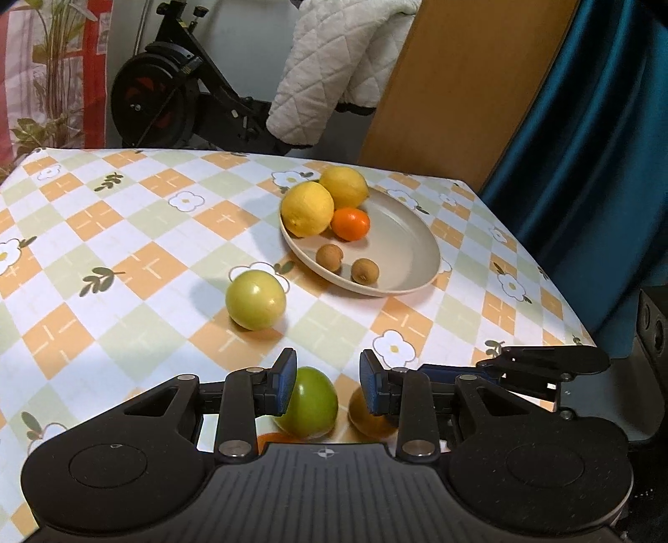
Q: Which one is deeper in the image, the checked tablecloth near (125, 233) or the wooden panel near (459, 84)? Answer in a sentence.
A: That would be the wooden panel.
Q: Which one is deeper in the image, point (511, 313) or the green fruit near (311, 403)? Answer in a sentence.
A: That would be point (511, 313).
Q: Which one is deeper in the image, the exercise bike near (158, 96) or the beige plate near (417, 267)? Answer in a sentence.
A: That would be the exercise bike.
Q: Which one is deeper in the image, the pale yellow-green fruit near (256, 300) or the white quilted cover near (334, 70)? Answer in a sentence.
A: That would be the white quilted cover.
Q: Which one is deeper in the image, the mandarin near (350, 224) or point (244, 60)? Answer in a sentence.
A: That would be point (244, 60).
